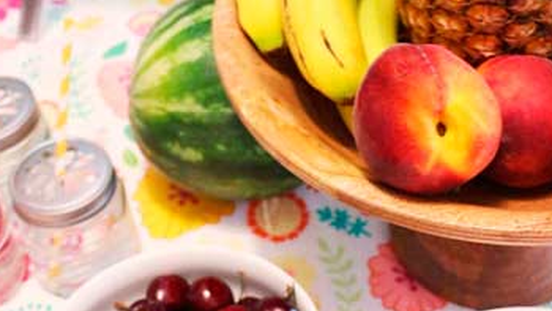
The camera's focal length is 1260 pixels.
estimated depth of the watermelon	30.5 inches.
